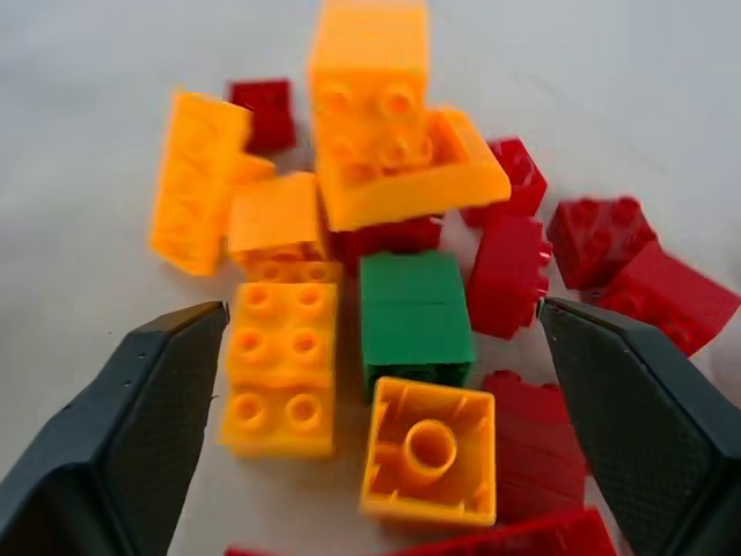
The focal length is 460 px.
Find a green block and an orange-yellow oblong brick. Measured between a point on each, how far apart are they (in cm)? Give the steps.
Green block: at (413, 313), depth ≈ 12.8 cm
Orange-yellow oblong brick: at (285, 364), depth ≈ 12.0 cm
Difference in the image plane ≈ 3.7 cm
Depth difference = 12.8 - 12.0 = 0.8 cm
Distance = √(difference in the image plane² + depth difference²) = √(3.7² + 0.8²) = 3.8 cm
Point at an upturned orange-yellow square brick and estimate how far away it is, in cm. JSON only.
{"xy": [427, 451], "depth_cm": 10.6}
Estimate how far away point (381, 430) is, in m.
0.11
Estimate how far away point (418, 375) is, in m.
0.12
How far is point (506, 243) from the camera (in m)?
0.14
